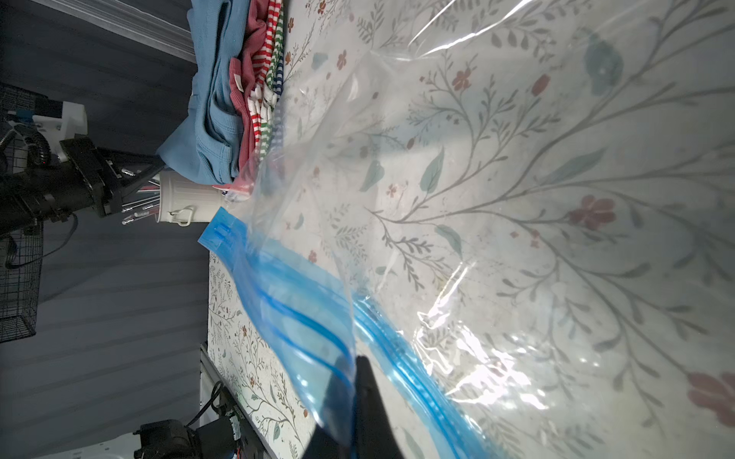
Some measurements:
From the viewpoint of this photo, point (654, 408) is one hundred eight millimetres away.
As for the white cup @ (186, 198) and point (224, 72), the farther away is the white cup @ (186, 198).
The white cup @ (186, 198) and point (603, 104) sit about five hundred forty-three millimetres from each other.
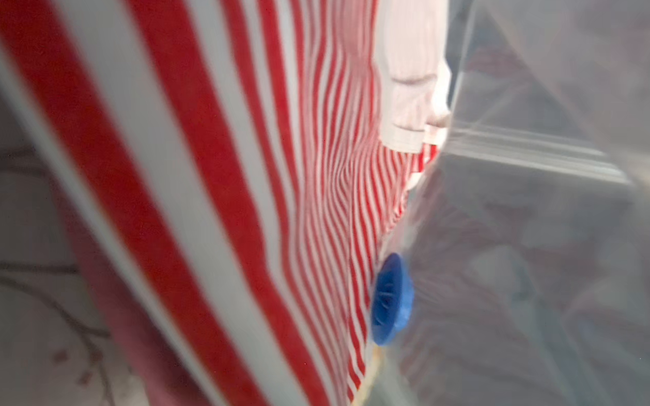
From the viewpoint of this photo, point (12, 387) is seventy-three millimetres away.
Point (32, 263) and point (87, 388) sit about thirty-eight millimetres from each other.
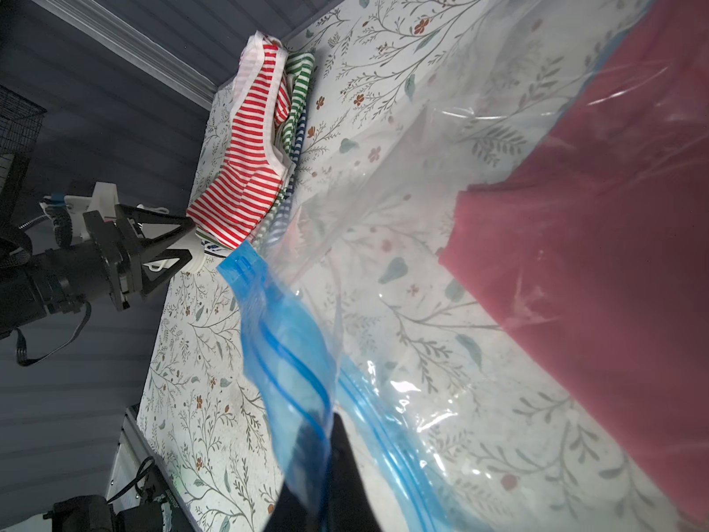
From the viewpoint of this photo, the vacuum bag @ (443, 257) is two hundred forty-five millimetres away.
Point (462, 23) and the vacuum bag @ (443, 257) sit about two hundred fourteen millimetres from each other.
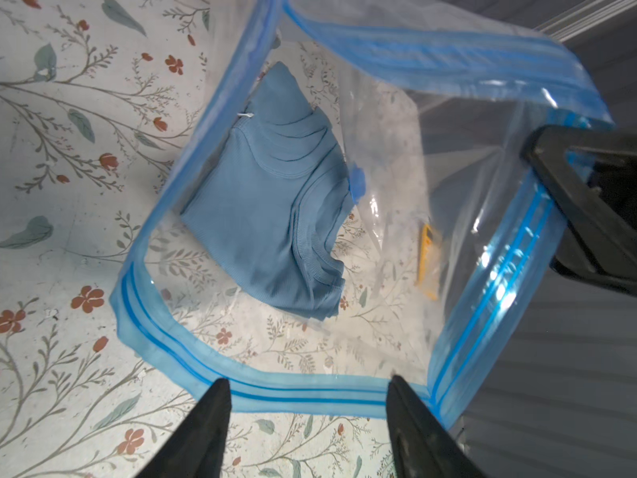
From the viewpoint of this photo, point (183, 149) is two hundred thirty-two millimetres away.
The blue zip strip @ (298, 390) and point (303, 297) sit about ninety-five millimetres from each other.
